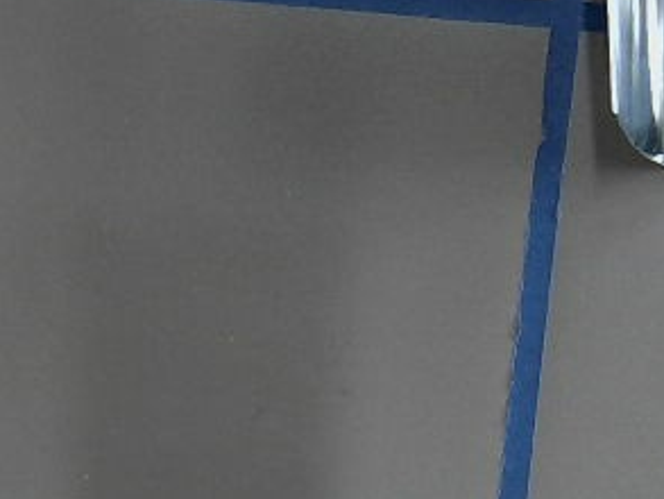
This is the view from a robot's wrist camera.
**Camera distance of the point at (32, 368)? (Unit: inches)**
15 inches

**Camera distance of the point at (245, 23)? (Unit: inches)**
15 inches

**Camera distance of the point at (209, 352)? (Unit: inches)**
15 inches

